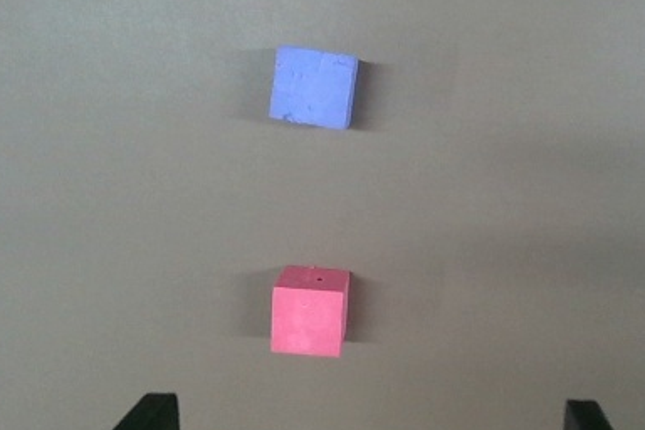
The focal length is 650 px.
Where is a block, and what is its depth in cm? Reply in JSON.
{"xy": [313, 91], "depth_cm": 51.8}
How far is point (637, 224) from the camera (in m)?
0.602
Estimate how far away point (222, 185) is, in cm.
58.8
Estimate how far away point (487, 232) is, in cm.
60.0
